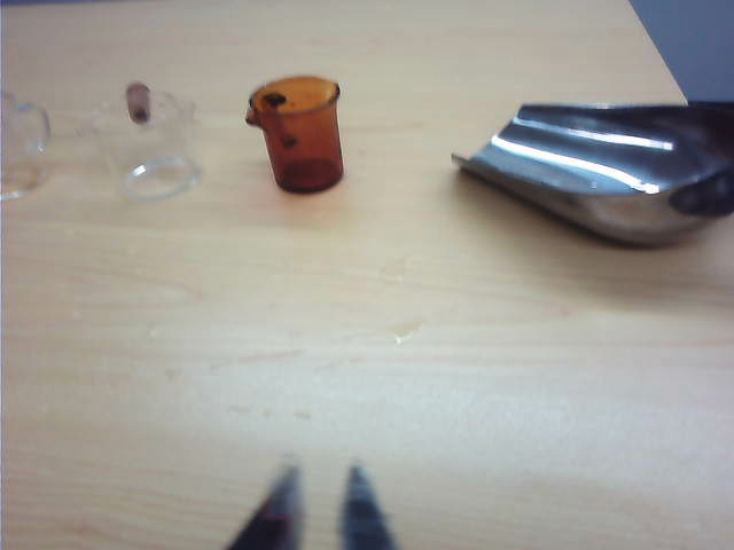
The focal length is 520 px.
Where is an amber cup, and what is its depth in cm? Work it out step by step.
Pixel: (294, 109)
Endpoints: (292, 77), (296, 192)
Size in the image = sqrt((296 - 292)^2 + (192 - 77)^2) = 115 px
Real size ≈ 7.8 cm
Distance from the camera = focal length * real size / size in the image = 520 * 7.8 / 115 = 35.3 cm
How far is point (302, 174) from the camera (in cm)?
35.7
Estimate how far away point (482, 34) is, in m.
0.556
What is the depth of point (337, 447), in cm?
22.4
